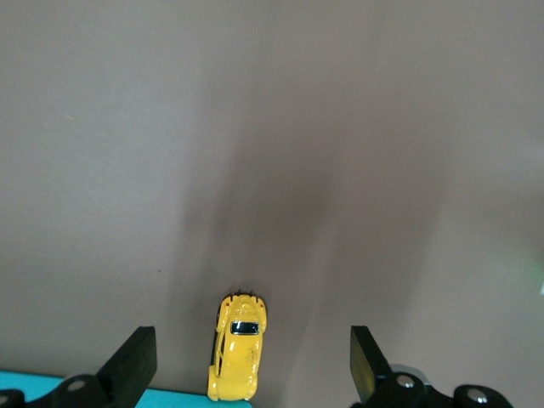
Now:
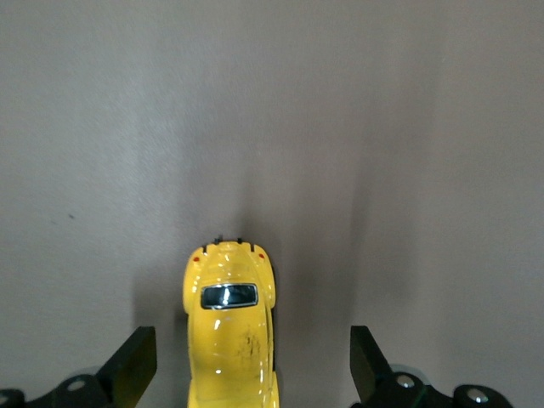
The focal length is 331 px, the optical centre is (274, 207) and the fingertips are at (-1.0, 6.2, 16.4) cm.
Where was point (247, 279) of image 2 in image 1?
[254, 320]
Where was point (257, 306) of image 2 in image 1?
[258, 335]
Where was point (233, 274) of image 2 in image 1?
[247, 316]
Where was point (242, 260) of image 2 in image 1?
[252, 308]
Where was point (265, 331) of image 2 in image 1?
[259, 348]
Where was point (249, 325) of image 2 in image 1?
[253, 344]
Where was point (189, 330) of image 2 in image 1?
[217, 341]
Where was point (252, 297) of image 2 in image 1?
[256, 330]
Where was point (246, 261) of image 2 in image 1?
[254, 309]
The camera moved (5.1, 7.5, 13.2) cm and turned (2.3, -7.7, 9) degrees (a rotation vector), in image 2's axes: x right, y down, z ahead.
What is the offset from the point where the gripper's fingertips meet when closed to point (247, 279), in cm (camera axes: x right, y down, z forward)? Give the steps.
In image 1: (254, 320)
Lens distortion: small
Corrected for the turn = (254, 320) rotated by (-2.3, 7.7, -9) degrees = (318, 334)
Parallax in x = 318 - 247 = 71 px
Pixels from centre = 318 - 274 = 44 px
Depth = (focal length * move right - pixels from centre * move ahead) / parallax = (331 * 5.1 - 44 * 13.2) / 71 = (1688.1 - 580.8) / 71 = 1107.3 / 71 = 15.6 cm
Right of the camera = (x - centre x) * depth / focal length = (247 - 274) * 15.6 / 331 = -1.3 cm
Down from the camera = (y - centre y) * depth / focal length = (279 - 207) * 15.6 / 331 = 3.4 cm
From the fingertips = (right, down, depth) - fingertips = (-1.3, 3.4, 15.6) - (-1.0, 6.2, 16.4) = (-0.3, -2.8, -0.8) cm
If I closed now, would that point be between the fingertips? no
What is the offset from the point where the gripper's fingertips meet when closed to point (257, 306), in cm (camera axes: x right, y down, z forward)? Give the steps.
In image 1: (258, 335)
Lens distortion: small
Corrected for the turn = (258, 335) rotated by (-2.3, 7.7, -9) degrees = (324, 349)
Parallax in x = 324 - 257 = 67 px
Pixels from centre = 324 - 274 = 50 px
Depth = (focal length * move right - pixels from centre * move ahead) / parallax = (331 * 5.1 - 50 * 13.2) / 67 = (1688.1 - 660) / 67 = 1028.1 / 67 = 15.3 cm
Right of the camera = (x - centre x) * depth / focal length = (257 - 274) * 15.3 / 331 = -0.8 cm
Down from the camera = (y - centre y) * depth / focal length = (306 - 207) * 15.3 / 331 = 4.6 cm
From the fingertips = (right, down, depth) - fingertips = (-0.8, 4.6, 15.3) - (-1.0, 6.2, 16.4) = (0.2, -1.6, -1.1) cm
If I closed now, would that point be between the fingertips? maybe
